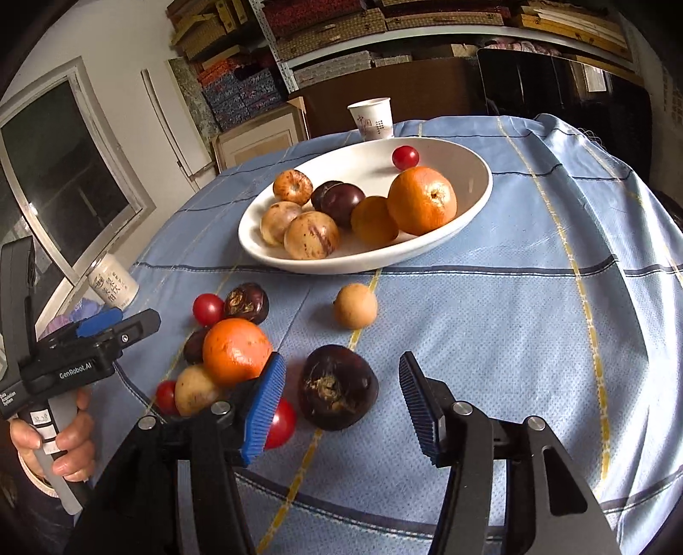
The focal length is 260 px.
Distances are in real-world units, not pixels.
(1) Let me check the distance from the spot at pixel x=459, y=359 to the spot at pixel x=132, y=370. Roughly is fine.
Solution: 31 centimetres.
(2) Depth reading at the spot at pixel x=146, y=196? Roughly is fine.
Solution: 106 centimetres.
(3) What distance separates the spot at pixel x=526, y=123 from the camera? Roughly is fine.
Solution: 34 centimetres.
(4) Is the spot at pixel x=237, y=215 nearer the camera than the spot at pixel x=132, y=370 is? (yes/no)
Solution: No.
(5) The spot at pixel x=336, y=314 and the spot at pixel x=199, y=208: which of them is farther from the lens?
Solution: The spot at pixel x=199, y=208.
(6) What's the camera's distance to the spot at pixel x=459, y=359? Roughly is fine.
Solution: 13 centimetres.
